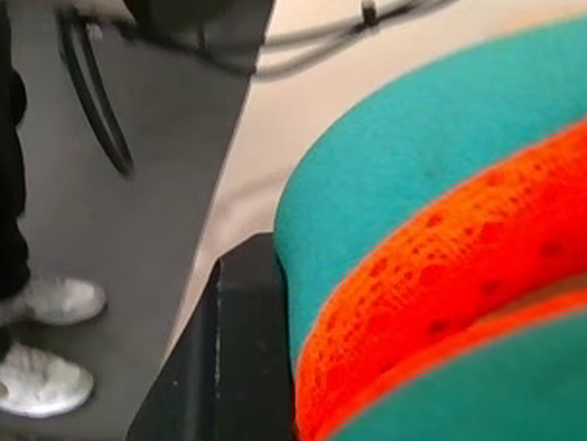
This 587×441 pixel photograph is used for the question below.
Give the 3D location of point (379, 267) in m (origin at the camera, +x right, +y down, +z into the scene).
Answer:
(0.007, 0.004, 0.064)

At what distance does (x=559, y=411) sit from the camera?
5.6 centimetres

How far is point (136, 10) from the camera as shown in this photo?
1.067 feet

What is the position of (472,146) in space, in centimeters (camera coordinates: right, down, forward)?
(1.5, -0.6, 6.5)

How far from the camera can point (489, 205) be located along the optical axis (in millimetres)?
63

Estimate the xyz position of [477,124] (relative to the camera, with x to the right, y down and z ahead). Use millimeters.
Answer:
(16, -8, 66)

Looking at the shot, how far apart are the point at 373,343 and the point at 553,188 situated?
0.019 meters

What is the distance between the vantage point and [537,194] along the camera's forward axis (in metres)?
0.063

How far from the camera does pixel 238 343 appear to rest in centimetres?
6.8

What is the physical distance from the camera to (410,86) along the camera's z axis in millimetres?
74

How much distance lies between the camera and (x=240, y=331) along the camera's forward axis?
6.8 cm

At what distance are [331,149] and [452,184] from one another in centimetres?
1.7

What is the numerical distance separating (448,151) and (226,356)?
26 mm

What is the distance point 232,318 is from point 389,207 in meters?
0.017

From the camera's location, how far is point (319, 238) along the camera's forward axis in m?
0.070

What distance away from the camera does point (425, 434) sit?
5.7 cm
